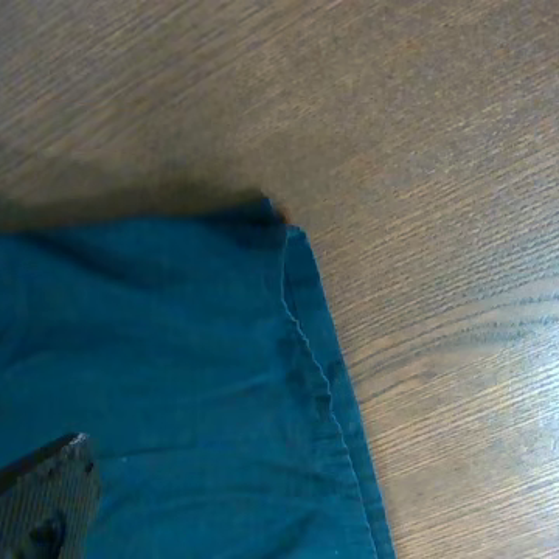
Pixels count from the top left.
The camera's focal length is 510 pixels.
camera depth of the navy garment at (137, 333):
25.7 cm
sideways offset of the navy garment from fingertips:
10.0 cm to the left
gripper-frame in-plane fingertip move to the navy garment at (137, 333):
10.0 cm to the left; 6.1 cm down
